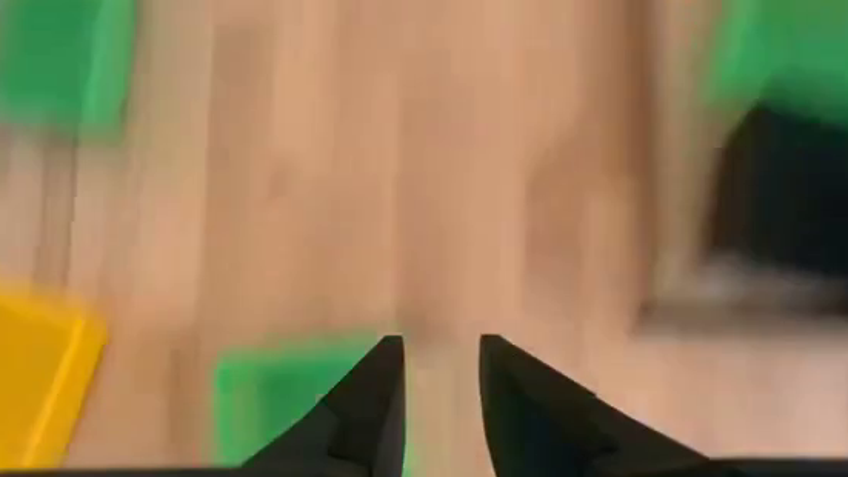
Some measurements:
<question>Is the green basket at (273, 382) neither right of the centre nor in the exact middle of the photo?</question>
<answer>Yes</answer>
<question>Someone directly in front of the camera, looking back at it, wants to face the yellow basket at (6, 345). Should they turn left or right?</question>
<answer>Right</answer>
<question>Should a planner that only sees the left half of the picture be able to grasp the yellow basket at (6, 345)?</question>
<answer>Yes</answer>
